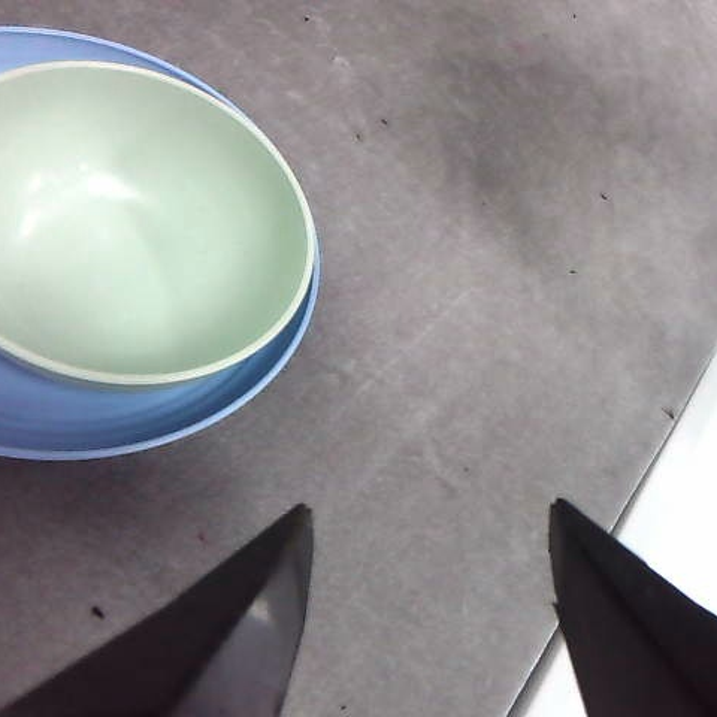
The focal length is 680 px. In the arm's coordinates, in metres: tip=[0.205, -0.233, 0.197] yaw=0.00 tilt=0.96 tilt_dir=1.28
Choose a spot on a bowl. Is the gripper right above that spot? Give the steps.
Bowl: pixel (117, 215)
Spot straight below the gripper: (263, 657)
Offset right in the picture ≈ -0.090 m
Offset up in the picture ≈ 0.167 m
Picture right, in the arm's axes = (cos(yaw), sin(yaw)) = (cos(0.00), sin(0.00)) = (1.000, 0.000)
Picture up, in the arm's axes = (-sin(yaw), cos(yaw)) = (0.000, 1.000)
Move = offset right · picture right + offset up · picture up = -0.090 · (1.000, 0.000) + 0.167 · (0.000, 1.000) = (-0.090, 0.167) m
Goal = tip + move = (0.205, -0.233) + (-0.090, 0.167) = (0.115, -0.066) m
Length of the move = √((-0.090)² + 0.167²) = 0.190 m
Lined up (within 0.02 m)? 0.190 ≥ 0.02, so no
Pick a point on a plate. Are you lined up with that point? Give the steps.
Plate: pixel (35, 411)
Spot straight below the gripper: (263, 657)
Offset right in the picture ≈ -0.094 m
Offset up in the picture ≈ 0.068 m
Picture right, in the arm's axes = (cos(yaw), sin(yaw)) = (cos(0.00), sin(0.00)) = (1.000, 0.000)
Picture up, in the arm's axes = (-sin(yaw), cos(yaw)) = (0.000, 1.000)
Move = offset right · picture right + offset up · picture up = -0.094 · (1.000, 0.000) + 0.068 · (0.000, 1.000) = (-0.094, 0.068) m
Goal = tip + move = (0.205, -0.233) + (-0.094, 0.068) = (0.111, -0.165) m
Length of the move = √((-0.094)² + 0.068²) = 0.116 m
Lined up (within 0.02 m)? 0.116 ≥ 0.02, so no
